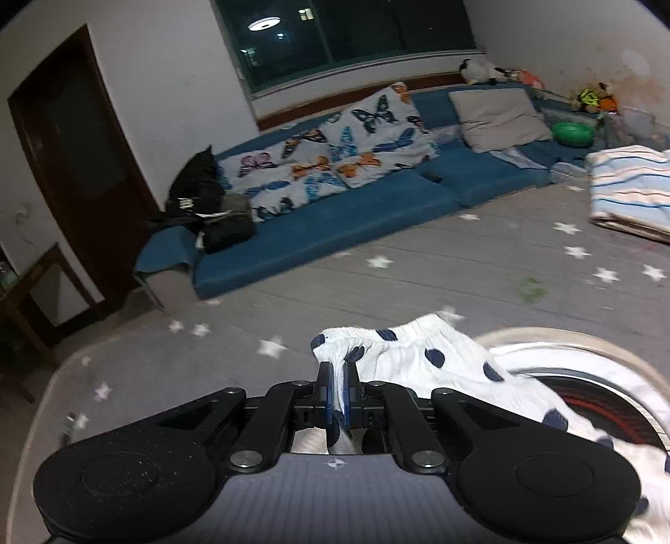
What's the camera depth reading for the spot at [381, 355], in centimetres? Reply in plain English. About 17.7 centimetres.
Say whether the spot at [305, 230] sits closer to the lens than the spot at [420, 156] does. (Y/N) Y
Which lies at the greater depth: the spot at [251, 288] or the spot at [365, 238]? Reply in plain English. The spot at [365, 238] is deeper.
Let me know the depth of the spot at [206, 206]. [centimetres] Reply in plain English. That's 127.1 centimetres.
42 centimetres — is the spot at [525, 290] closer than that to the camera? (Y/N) Y
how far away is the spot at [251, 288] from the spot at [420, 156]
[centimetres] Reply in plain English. They're about 145.3 centimetres apart.
